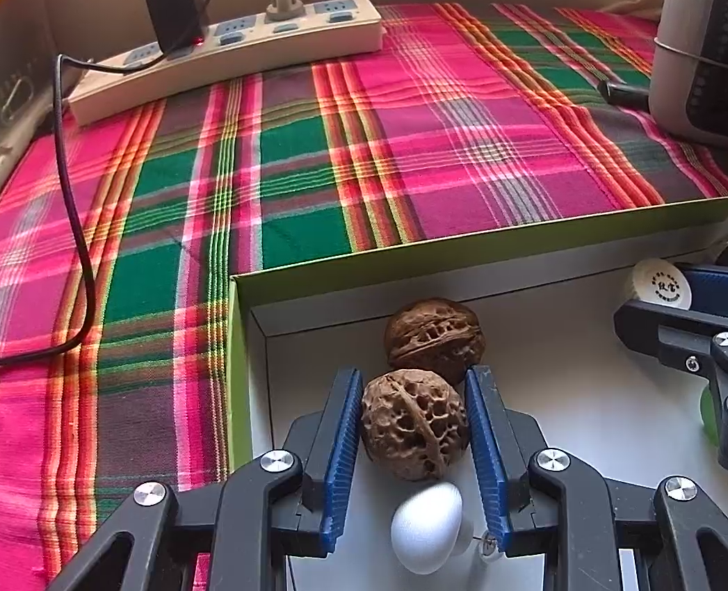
The distance between the camera and the green-edged white box located at (481, 248) comes out to 0.129 meters.
Relative to the camera, the power strip located at (231, 54) is deeper than the brown walnut located at (411, 423) by 0.158 meters.
From the viewpoint of this photo, the spot at (442, 164) is 0.196 meters away.
In the real scene, the plaid cloth located at (343, 158) and the brown walnut located at (411, 423) are separated by 0.143 meters, point to point.
